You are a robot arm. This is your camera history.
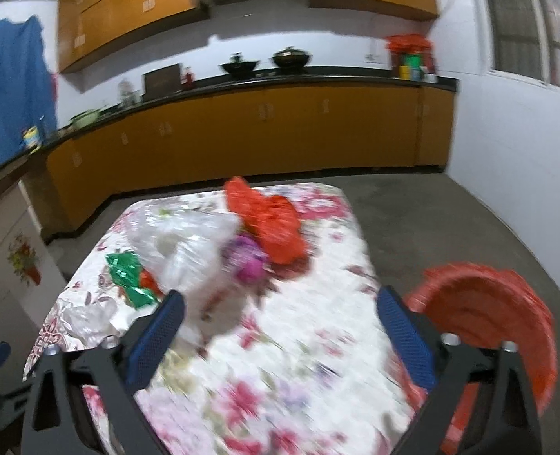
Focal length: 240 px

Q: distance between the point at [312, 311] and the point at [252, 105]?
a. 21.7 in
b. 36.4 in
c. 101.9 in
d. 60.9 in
d.
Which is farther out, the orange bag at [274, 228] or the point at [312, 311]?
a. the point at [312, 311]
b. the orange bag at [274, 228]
b.
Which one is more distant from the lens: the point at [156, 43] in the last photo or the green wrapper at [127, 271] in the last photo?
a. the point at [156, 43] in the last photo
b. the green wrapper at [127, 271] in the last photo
a.
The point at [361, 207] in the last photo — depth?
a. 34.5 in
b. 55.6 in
b.
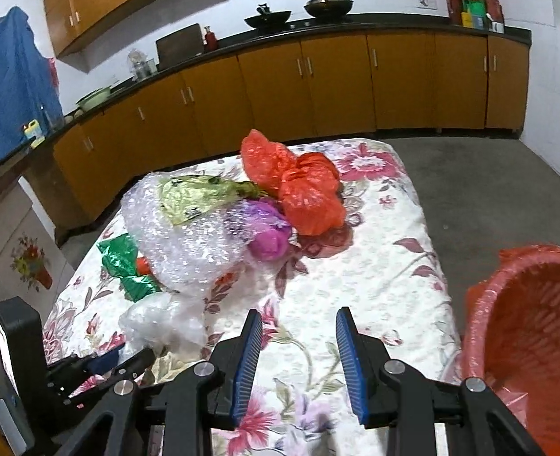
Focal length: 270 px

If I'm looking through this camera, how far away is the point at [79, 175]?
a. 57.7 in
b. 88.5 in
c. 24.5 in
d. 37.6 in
a.
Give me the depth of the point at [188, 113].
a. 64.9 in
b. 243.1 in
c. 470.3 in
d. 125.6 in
a.
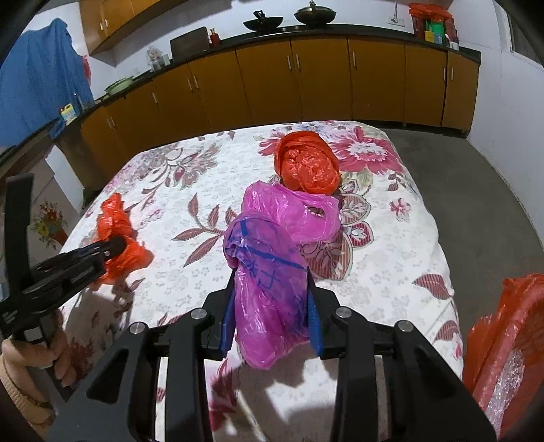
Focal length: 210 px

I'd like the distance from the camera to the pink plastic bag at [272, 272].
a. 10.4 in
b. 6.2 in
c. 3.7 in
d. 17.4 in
c.
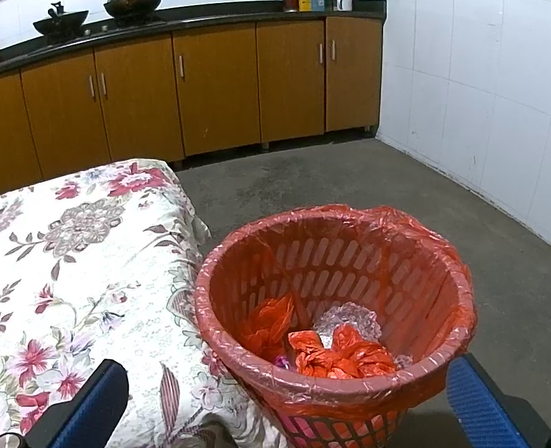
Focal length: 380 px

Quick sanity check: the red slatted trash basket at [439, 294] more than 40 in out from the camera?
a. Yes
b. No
b.
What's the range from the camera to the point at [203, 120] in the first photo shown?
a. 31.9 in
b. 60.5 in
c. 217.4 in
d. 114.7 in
b.
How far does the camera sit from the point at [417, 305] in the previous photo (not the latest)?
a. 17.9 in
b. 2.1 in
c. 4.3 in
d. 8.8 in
c.
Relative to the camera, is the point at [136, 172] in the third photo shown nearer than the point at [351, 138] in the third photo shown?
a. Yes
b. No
b.
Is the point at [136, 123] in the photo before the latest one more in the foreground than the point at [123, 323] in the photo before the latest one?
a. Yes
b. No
b.
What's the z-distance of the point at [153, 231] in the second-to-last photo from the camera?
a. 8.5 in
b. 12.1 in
a.
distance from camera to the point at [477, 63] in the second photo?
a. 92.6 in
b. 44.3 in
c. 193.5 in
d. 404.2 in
b.
